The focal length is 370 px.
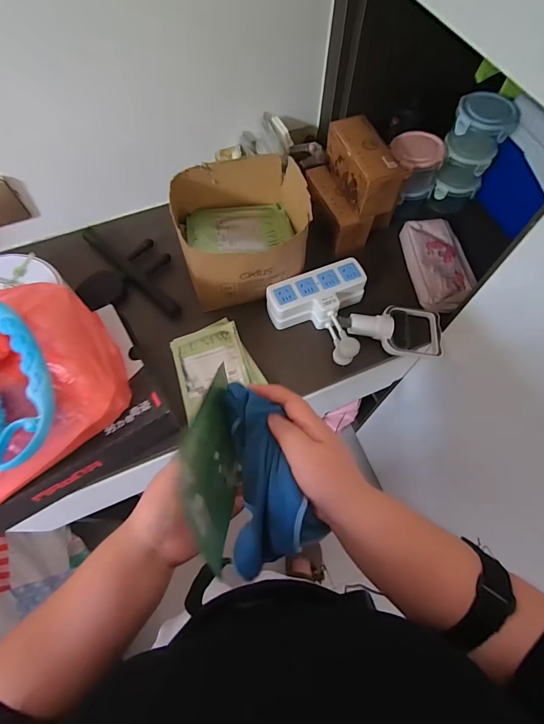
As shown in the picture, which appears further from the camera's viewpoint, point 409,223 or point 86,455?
point 409,223

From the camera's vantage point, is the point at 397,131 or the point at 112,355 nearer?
the point at 112,355

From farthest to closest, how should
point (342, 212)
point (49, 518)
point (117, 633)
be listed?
point (49, 518)
point (342, 212)
point (117, 633)

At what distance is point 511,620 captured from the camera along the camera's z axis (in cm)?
26.8

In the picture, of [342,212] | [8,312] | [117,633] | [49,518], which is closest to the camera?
[117,633]

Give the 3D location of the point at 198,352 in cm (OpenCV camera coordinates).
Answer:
(-13.0, -1.7, 65.3)

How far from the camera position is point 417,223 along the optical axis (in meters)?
0.742

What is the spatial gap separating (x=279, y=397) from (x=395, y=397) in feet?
2.155

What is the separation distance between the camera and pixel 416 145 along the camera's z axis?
681 mm

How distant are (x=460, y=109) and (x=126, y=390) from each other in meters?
0.723

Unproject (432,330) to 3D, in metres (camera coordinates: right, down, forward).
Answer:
(0.292, -0.057, 0.671)

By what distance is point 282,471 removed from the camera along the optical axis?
0.314m

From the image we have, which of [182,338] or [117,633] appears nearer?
[117,633]

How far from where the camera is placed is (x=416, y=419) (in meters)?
0.882

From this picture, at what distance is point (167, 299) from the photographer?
68.0 cm

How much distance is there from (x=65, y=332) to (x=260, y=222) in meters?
0.375

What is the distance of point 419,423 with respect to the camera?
87.5 centimetres

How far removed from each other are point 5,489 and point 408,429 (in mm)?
817

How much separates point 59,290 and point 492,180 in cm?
80.8

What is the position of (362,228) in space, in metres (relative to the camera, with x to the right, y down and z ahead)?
(0.173, -0.257, 0.709)

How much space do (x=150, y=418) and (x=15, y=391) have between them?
16.1cm

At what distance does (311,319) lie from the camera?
0.679m

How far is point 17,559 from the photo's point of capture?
0.837 metres
